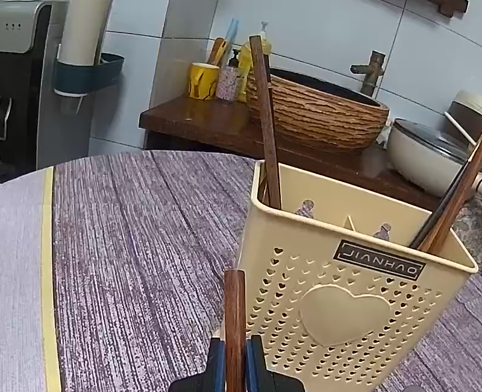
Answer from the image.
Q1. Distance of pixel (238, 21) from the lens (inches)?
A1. Pixel (238, 21) has a depth from the camera of 44.9 in.

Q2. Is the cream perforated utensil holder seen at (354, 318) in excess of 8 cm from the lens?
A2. Yep.

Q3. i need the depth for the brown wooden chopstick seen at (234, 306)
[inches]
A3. Seen from the camera, the brown wooden chopstick seen at (234, 306) lies at a depth of 4.7 in.

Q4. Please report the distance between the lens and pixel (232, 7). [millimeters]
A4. Measured from the camera, pixel (232, 7) is 1126 mm away.

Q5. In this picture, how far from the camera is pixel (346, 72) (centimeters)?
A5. In this image, the depth of pixel (346, 72) is roughly 114.4 cm.

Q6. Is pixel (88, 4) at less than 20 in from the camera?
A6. Nope.

